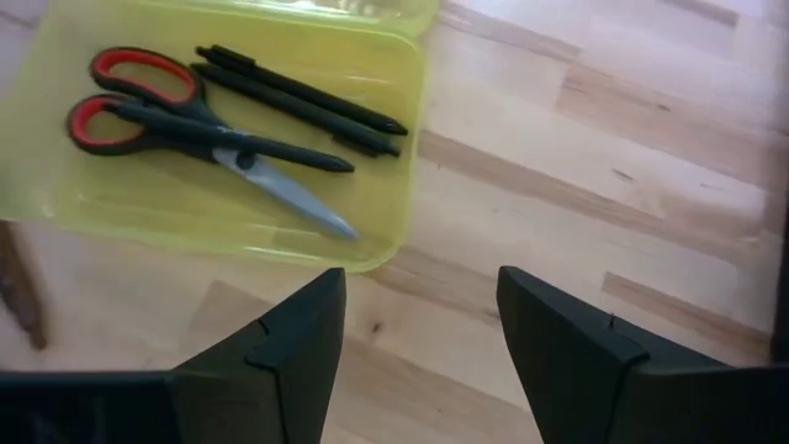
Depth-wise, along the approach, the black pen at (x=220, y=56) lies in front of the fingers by 17.9 cm.
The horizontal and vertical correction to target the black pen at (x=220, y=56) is 12.2 cm left and 6.6 cm up.
